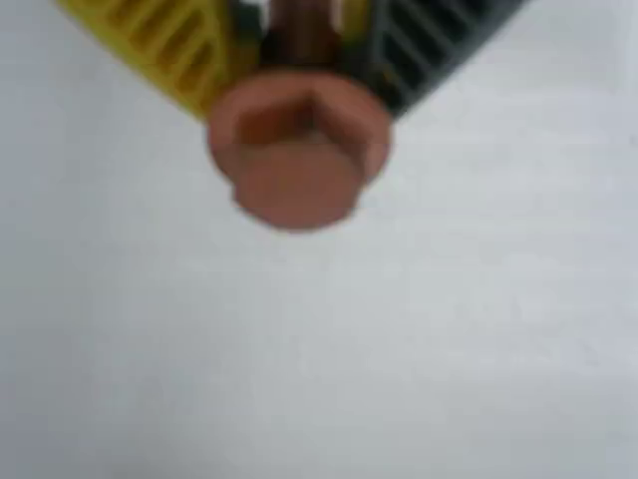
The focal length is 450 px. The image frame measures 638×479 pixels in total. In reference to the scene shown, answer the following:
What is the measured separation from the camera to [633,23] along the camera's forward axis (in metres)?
0.261

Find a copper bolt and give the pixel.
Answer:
(300, 150)
